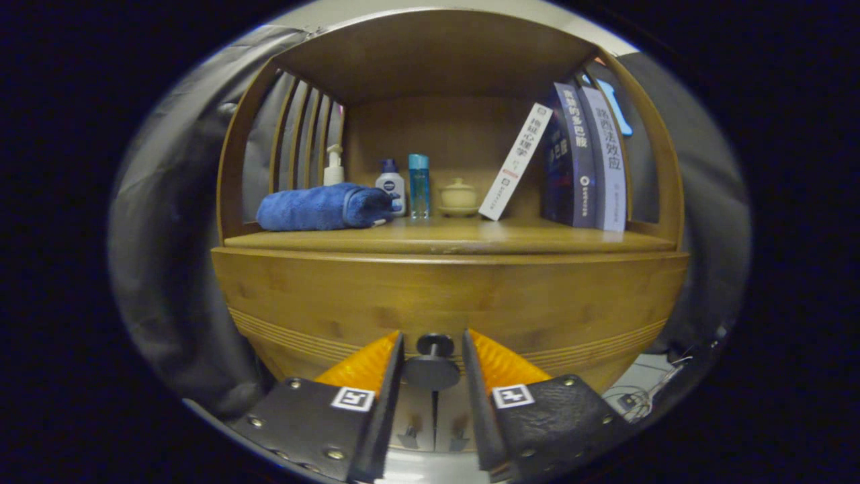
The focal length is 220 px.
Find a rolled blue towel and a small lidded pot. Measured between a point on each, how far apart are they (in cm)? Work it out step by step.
Rolled blue towel: at (322, 208), depth ≈ 22.1 cm
Small lidded pot: at (459, 196), depth ≈ 38.5 cm
Difference across the image ≈ 17.9 cm
Depth difference = 38.5 − 22.1 = 16.4 cm
Distance = √(difference across the image² + depth difference²) = √(17.9² + 16.4²) = 24.3 cm
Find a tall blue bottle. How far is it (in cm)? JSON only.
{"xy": [418, 185], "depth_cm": 40.8}
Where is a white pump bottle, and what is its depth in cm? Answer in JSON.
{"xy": [333, 168], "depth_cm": 39.7}
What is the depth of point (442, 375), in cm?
10.7
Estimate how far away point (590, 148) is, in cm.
21.4
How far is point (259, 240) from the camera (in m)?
0.173
